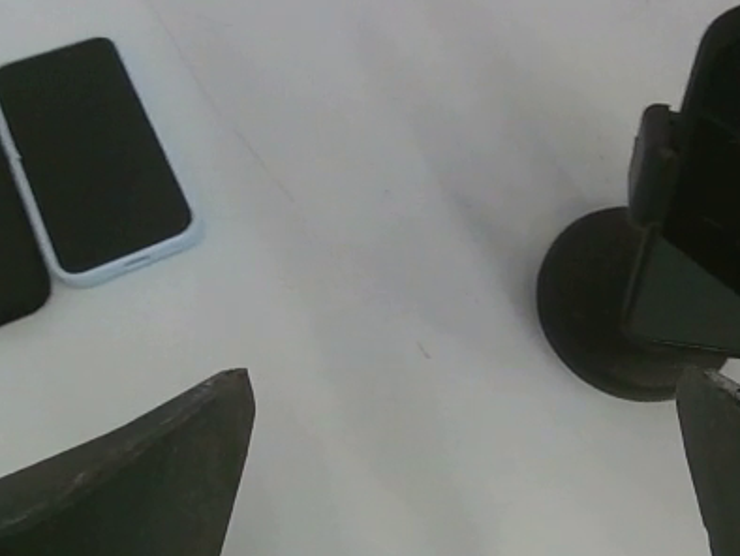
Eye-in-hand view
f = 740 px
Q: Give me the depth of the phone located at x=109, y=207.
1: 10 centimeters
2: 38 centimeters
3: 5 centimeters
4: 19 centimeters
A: 2
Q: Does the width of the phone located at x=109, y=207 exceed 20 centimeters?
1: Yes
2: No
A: 2
